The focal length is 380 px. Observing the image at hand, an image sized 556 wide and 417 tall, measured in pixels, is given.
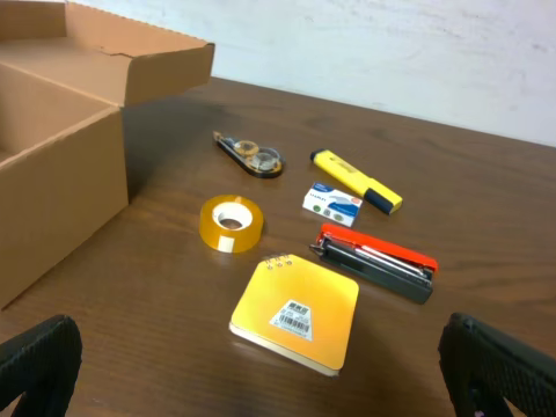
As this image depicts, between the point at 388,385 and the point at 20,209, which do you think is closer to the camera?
the point at 20,209

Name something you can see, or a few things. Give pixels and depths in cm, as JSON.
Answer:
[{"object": "box", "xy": [26, 220], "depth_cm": 23.1}]

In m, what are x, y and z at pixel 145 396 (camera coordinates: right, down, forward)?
(-0.079, 0.113, 0.220)

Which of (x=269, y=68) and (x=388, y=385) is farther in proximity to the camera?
(x=269, y=68)

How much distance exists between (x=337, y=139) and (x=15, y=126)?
1.207 ft

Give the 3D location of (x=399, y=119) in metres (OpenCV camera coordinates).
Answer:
(0.184, -0.135, 0.584)

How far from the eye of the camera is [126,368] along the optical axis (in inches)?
9.04

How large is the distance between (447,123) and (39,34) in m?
0.57

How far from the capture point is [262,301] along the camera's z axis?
0.888 ft

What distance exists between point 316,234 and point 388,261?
0.228ft

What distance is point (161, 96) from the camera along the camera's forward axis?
326mm

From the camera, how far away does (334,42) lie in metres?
0.55

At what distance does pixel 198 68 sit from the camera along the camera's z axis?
364 millimetres

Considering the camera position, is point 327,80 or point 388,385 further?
point 327,80

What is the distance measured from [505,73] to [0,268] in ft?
2.08

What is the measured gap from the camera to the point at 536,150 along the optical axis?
584 millimetres

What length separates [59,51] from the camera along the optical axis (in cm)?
36.2

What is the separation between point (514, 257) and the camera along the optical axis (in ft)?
1.25
